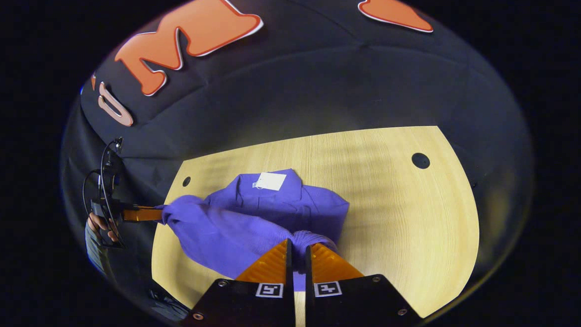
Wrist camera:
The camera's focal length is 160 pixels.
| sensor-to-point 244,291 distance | 5.3 centimeters |
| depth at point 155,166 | 69.0 centimeters |
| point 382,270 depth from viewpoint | 19.6 centimeters |
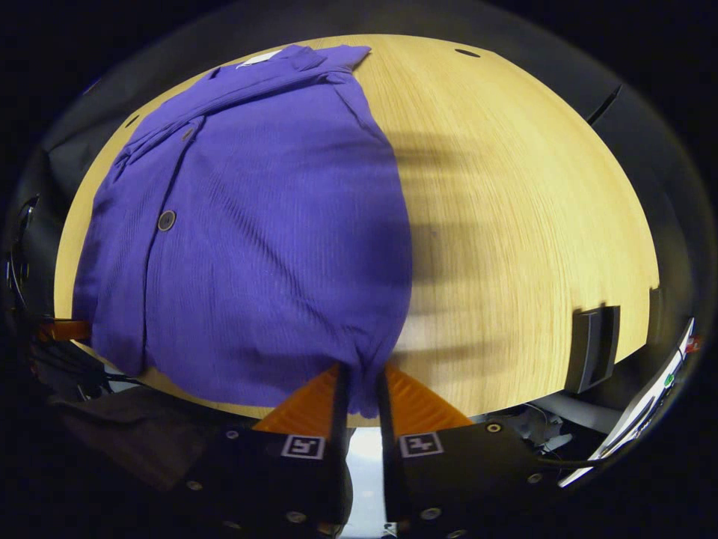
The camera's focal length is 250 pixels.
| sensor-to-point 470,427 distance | 6.3 centimeters |
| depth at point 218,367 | 13.3 centimeters |
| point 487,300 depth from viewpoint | 13.9 centimeters |
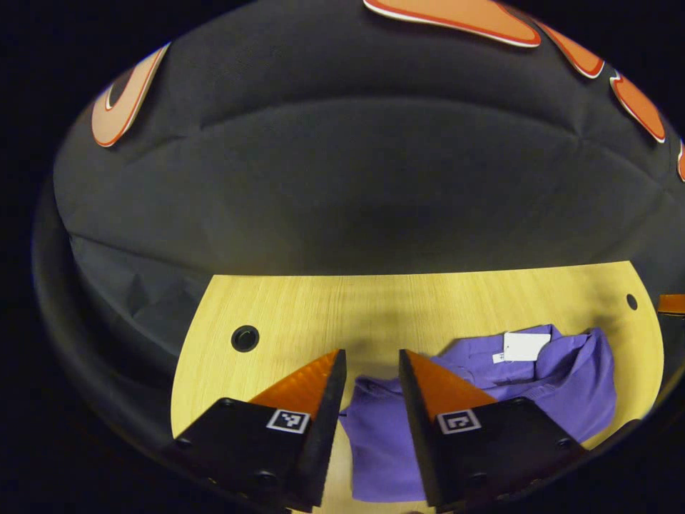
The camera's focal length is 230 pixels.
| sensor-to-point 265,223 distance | 27.4 centimeters |
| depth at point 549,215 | 19.5 centimeters |
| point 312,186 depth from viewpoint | 21.5 centimeters |
